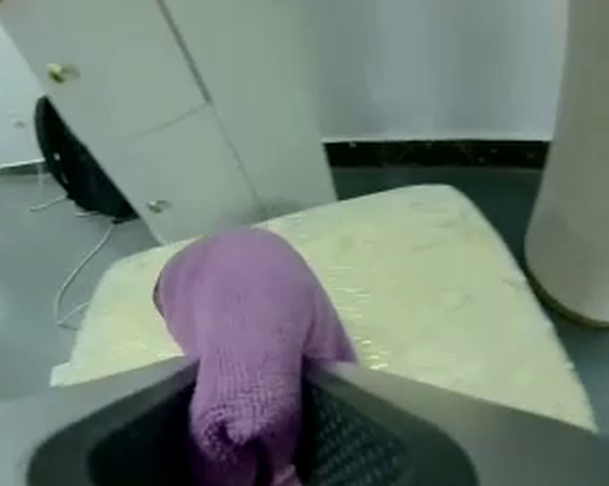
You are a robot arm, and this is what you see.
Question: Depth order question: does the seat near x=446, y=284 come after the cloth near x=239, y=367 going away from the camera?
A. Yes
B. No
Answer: A

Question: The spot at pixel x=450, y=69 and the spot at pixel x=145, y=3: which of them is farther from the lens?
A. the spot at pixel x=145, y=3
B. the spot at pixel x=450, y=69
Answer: B

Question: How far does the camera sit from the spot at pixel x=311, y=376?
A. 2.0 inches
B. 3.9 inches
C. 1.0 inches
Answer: B

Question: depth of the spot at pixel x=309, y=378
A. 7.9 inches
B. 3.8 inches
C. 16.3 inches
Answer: B

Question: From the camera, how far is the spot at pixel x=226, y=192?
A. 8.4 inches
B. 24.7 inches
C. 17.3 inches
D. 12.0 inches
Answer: C

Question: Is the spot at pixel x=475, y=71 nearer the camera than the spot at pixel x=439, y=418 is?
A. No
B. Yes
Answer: A

